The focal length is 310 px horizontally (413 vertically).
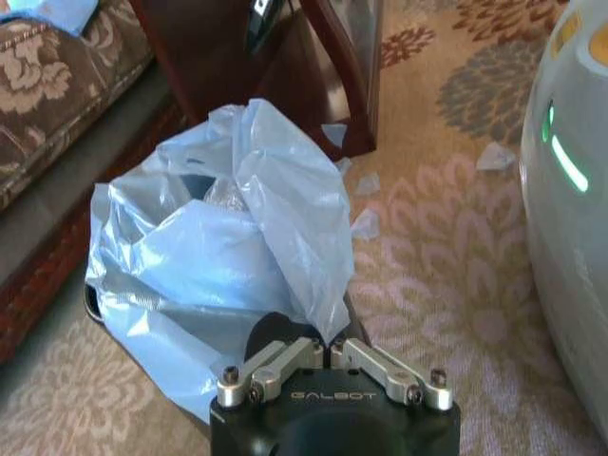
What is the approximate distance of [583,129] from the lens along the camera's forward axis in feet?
0.702

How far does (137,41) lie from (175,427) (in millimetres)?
933

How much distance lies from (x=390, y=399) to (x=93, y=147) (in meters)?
1.048

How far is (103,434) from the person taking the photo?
53.1cm

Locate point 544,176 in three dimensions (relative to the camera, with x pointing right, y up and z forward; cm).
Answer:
(20.6, 3.6, 26.8)

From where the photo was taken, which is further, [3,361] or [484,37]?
[484,37]

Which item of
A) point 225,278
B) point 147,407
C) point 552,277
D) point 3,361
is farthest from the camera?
point 3,361

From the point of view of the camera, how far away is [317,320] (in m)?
0.179

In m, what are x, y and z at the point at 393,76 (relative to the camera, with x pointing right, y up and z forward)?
(0.251, 0.343, 0.910)

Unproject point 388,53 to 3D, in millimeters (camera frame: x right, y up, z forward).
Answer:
(265, 444, 1029)

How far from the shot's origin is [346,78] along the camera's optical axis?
669mm

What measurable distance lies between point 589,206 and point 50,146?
0.953 metres

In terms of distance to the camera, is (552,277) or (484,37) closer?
(552,277)

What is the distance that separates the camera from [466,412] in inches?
13.64

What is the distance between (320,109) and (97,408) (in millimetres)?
645

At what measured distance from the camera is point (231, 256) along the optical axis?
0.202 meters

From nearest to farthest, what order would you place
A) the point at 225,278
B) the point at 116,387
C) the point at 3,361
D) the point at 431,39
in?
the point at 225,278, the point at 116,387, the point at 3,361, the point at 431,39

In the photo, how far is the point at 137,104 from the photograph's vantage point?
106.6cm

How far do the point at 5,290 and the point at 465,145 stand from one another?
1.007 m

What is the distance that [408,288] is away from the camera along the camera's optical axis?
472 mm

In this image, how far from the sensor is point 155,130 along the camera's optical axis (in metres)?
1.120

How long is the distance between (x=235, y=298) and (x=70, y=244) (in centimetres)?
82.3

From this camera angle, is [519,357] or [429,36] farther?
[429,36]
